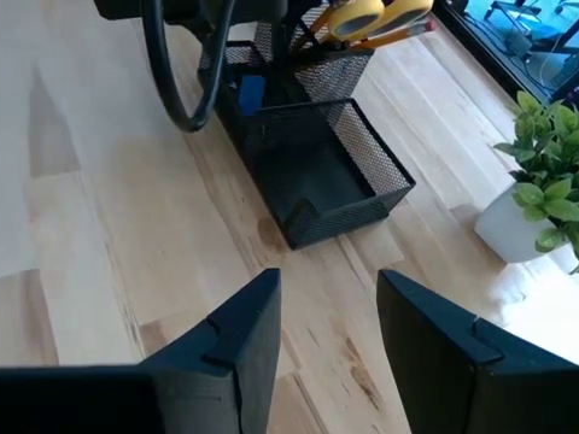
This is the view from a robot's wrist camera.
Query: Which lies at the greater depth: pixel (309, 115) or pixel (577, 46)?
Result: pixel (577, 46)
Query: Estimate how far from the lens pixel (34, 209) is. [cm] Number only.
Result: 26.3
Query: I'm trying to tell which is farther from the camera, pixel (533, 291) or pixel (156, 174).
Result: pixel (533, 291)
